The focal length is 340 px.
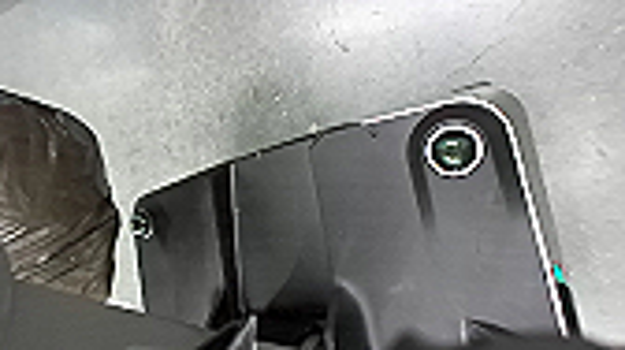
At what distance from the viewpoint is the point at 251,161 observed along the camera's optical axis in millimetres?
555

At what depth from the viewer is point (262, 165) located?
0.542 m

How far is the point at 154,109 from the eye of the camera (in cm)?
96.8

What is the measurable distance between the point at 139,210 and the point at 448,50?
0.620 metres

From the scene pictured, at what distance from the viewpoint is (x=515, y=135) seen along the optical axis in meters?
0.323

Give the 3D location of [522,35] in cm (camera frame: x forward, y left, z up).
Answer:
(53.5, -33.7, 22.4)

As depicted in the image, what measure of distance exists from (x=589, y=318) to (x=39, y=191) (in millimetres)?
780

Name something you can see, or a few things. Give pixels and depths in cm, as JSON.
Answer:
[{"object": "brown trash bag", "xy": [57, 199], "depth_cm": 36.9}]

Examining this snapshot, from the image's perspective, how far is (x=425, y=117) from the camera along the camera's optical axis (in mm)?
359

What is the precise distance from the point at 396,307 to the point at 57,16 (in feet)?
4.593

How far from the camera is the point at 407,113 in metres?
0.372

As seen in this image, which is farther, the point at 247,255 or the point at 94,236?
the point at 247,255

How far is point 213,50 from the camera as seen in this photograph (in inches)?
32.80

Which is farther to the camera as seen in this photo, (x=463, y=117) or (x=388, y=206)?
(x=388, y=206)

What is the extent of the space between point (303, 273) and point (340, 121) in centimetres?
34.6

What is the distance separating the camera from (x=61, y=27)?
3.724ft

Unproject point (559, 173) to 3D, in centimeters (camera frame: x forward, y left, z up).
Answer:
(53.2, -39.4, 0.4)

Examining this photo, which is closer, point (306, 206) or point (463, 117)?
point (463, 117)
